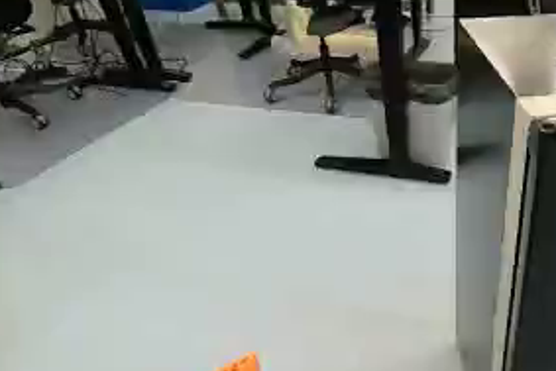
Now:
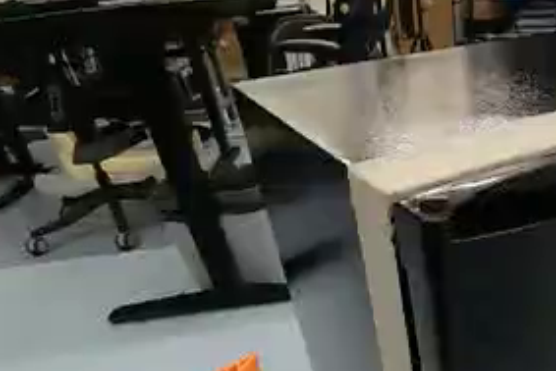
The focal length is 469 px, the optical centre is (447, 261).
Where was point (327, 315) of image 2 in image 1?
[482, 180]
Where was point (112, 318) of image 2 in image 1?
[317, 164]
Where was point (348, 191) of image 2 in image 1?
[513, 114]
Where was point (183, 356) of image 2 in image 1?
[360, 203]
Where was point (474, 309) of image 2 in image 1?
out of view
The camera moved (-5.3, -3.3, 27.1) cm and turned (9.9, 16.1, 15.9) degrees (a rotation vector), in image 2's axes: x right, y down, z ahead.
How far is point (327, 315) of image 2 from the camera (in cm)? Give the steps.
Match in image 1: (482, 180)
Lens distortion: small
With the camera's turn undone = (482, 180) rotated by (-9.9, -16.1, -15.9) degrees = (338, 272)
Disparity in y = 272 - 315 = -43 px
Pixels from centre = 272 - 261 = 11 px
Depth = (focal length * move down - pixels from centre * move ahead) / disparity = (469 * (-3.3) - 11 * 27.1) / (-43) = (-1547.7 - 298.1) / (-43) = -1845.8 / (-43) = 42.9 cm
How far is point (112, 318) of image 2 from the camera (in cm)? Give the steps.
Match in image 1: (317, 164)
Lens distortion: small
With the camera's turn undone = (317, 164) rotated by (-9.9, -16.1, -15.9) degrees = (149, 302)
Disparity in x = 149 - 112 = 37 px
Pixels from centre = 149 - 447 = -298 px
Depth = (focal length * move right - pixels from centre * move ahead) / disparity = (469 * (-5.3) - (-298) * 27.1) / 37 = (-2485.7 - (-8075.8)) / 37 = 5590.1 / 37 = 151.1 cm
